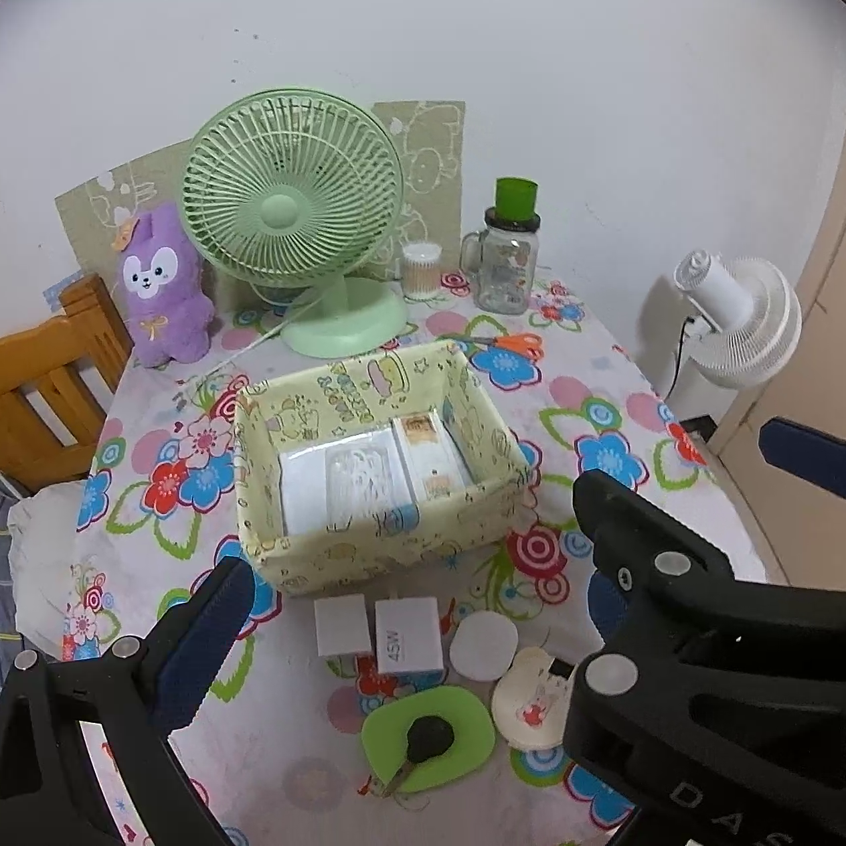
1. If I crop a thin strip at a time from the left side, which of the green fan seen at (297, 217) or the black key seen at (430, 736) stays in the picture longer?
the black key
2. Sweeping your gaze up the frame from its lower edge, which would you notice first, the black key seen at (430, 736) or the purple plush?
the black key
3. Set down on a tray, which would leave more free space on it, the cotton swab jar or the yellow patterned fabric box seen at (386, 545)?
the cotton swab jar
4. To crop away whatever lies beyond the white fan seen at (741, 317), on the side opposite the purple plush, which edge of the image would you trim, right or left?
right
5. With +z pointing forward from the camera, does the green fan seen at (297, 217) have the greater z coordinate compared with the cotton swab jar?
no
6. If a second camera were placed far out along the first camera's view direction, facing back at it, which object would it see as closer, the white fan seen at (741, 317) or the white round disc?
the white fan
